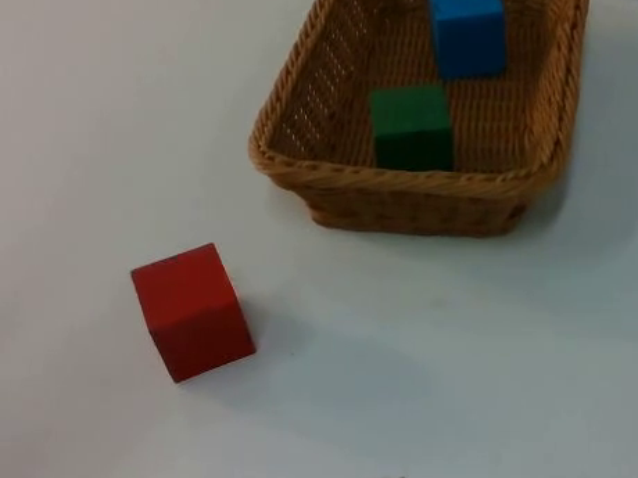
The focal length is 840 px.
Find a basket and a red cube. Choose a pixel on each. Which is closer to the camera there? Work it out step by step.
Basket: pixel (418, 207), depth ≈ 51.5 cm
Red cube: pixel (192, 309), depth ≈ 45.6 cm
Comparison: 45.6 < 51.5
Closer to the camera: red cube
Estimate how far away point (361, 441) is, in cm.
45.0
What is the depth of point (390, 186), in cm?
48.7
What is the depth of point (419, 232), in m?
0.544
